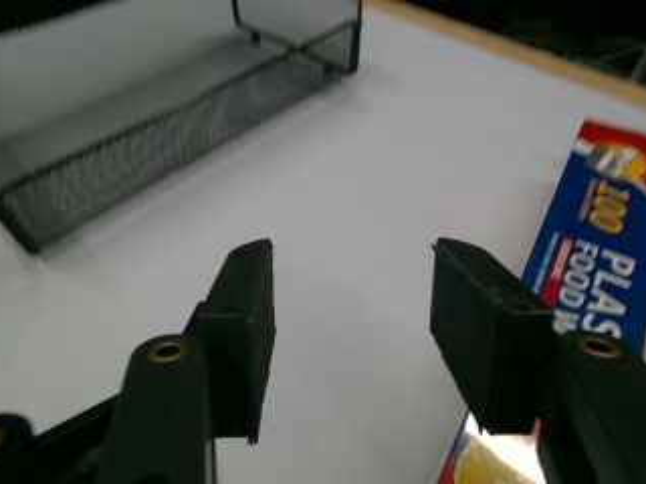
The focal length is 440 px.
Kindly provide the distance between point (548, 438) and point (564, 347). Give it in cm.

1.5 cm

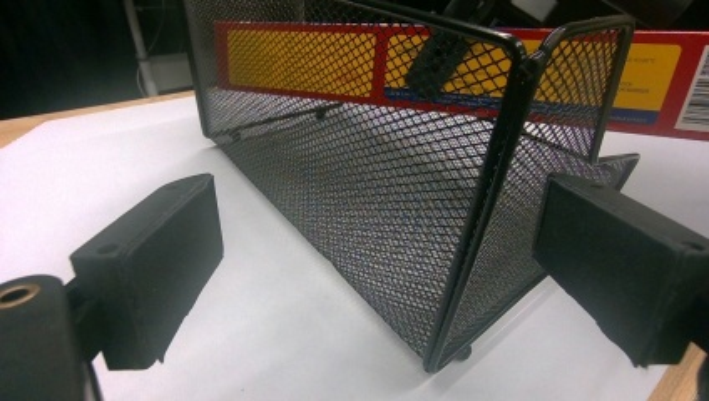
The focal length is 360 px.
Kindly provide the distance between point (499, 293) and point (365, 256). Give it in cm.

6.8 cm

